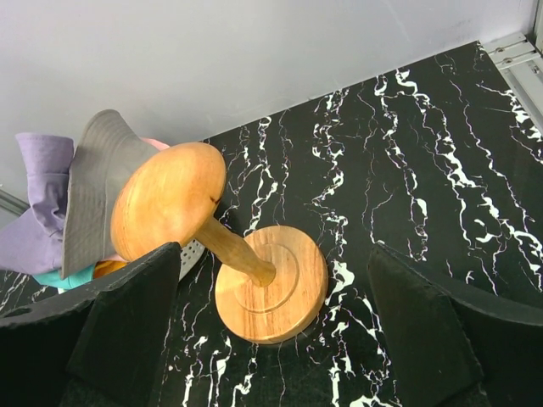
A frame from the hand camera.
**how much do we shift the wrist sideways to center the fingers on the grey bucket hat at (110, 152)
(Unit: millimeters) Leave out the unit. Count left as positive.**
242

**How far off are the gripper fingertips from the round wooden stand at (272, 280)? (Unit: millimeters) Leave out the unit.**
272

**After a 650 millimeters push forward along its pointing axis, is the end effector still shy of the grey bucket hat? Reply YES or NO.**
NO

